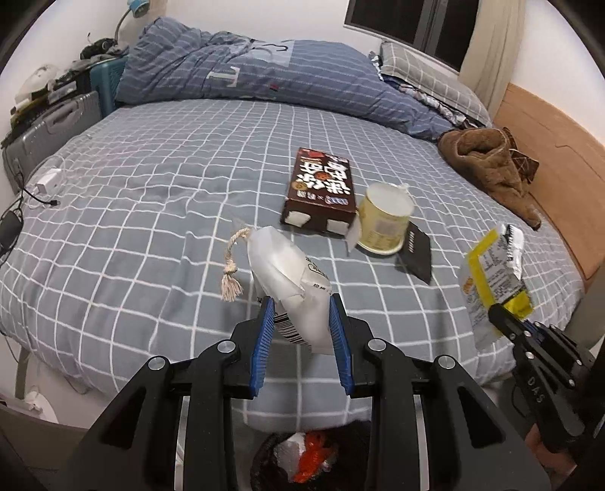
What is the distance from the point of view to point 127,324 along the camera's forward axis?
0.176 m

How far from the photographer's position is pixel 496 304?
14.5 centimetres

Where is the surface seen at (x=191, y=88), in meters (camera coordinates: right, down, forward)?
(-0.430, -0.634, 0.686)

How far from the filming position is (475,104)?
2.402ft

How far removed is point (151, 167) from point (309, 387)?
427mm

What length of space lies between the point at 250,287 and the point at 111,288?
0.535 feet

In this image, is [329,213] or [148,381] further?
[329,213]

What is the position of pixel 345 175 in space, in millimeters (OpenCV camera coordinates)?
(69, -111, 338)

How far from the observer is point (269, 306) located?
0.368 feet

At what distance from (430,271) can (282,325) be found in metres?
0.253

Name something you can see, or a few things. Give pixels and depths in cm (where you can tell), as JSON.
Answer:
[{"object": "white pouch", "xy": [291, 280], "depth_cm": 12.7}, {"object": "flat black packet", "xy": [416, 253], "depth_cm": 30.1}, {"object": "brown carton", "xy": [321, 189], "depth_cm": 30.0}, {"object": "pale yellow cup", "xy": [386, 219], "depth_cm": 26.2}, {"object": "dark bin", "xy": [303, 465]}, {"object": "bed", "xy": [144, 212], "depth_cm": 27.1}]

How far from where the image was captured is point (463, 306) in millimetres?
256

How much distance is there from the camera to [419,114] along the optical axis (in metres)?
0.800

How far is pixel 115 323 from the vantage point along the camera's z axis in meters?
0.172

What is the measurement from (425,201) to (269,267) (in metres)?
0.428

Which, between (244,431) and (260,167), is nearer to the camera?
(244,431)

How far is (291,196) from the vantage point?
278 millimetres

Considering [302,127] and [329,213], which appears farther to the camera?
[302,127]
